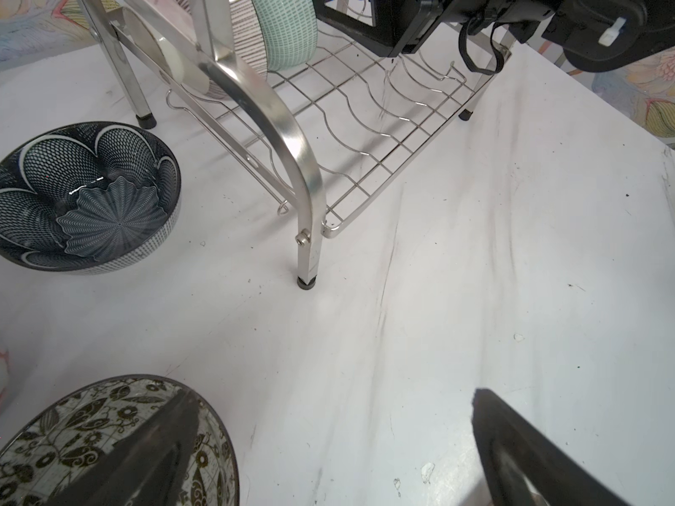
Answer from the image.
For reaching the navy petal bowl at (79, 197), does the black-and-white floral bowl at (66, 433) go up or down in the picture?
Up
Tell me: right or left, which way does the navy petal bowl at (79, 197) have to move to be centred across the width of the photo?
Right
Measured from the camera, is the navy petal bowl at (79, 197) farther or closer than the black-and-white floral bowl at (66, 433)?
Farther
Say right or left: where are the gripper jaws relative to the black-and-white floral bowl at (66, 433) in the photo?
Right
